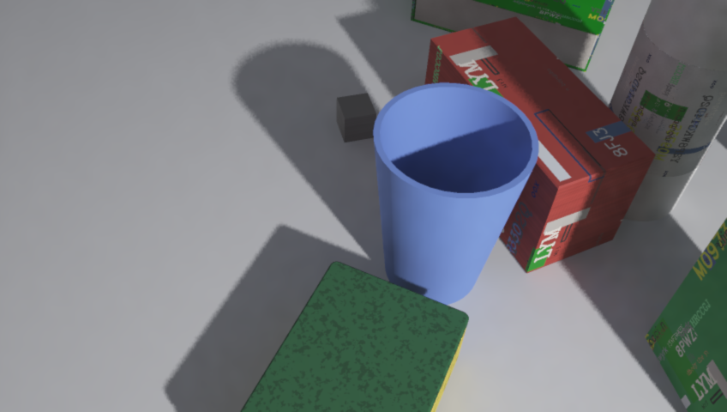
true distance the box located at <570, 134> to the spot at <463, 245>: 0.09 m
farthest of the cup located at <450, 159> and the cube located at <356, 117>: The cube
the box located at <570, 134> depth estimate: 0.36 m
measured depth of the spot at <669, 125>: 0.36 m
